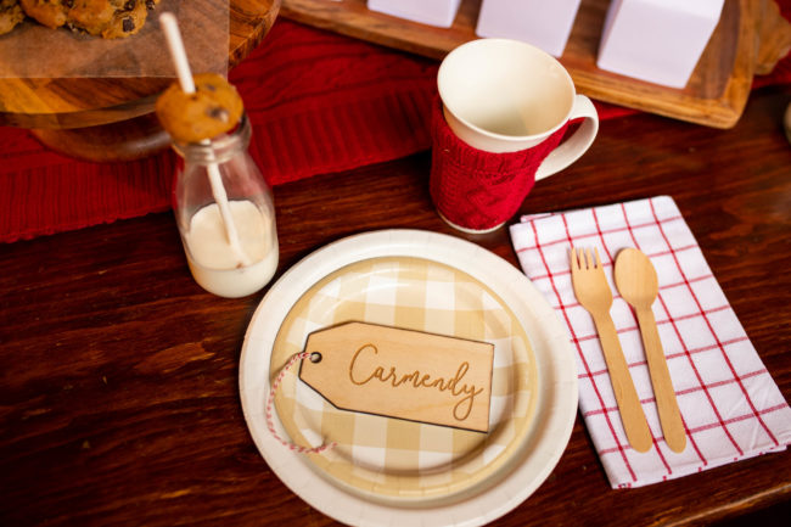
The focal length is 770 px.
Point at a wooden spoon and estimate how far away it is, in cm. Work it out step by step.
Pixel: (641, 302)
Edges: (627, 248), (678, 450)
Apparent size = √((678 − 627)² + (450 − 248)²) = 208 px
True size ≈ 14.9 cm
Depth = focal length × true size ÷ apparent size = 770 × 14.9 ÷ 208 = 55.2 cm
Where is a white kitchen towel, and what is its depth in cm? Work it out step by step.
Pixel: (684, 330)
Edges: (572, 211), (735, 459)
Apparent size = √((735 − 572)² + (459 − 211)²) = 297 px
True size ≈ 20.7 cm
Depth = focal length × true size ÷ apparent size = 770 × 20.7 ÷ 297 = 53.7 cm
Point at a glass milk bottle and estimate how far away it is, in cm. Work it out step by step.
Pixel: (226, 216)
Edges: (214, 140), (239, 296)
Apparent size = √((239 − 214)² + (296 − 140)²) = 158 px
True size ≈ 10.6 cm
Depth = focal length × true size ÷ apparent size = 770 × 10.6 ÷ 158 = 51.7 cm
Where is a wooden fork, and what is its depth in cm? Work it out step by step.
Pixel: (610, 343)
Edges: (581, 251), (644, 450)
Apparent size = √((644 − 581)² + (450 − 251)²) = 209 px
True size ≈ 14.6 cm
Depth = focal length × true size ÷ apparent size = 770 × 14.6 ÷ 209 = 53.8 cm
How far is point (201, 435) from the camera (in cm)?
49.5
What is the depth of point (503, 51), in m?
0.534
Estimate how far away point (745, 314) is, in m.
0.566
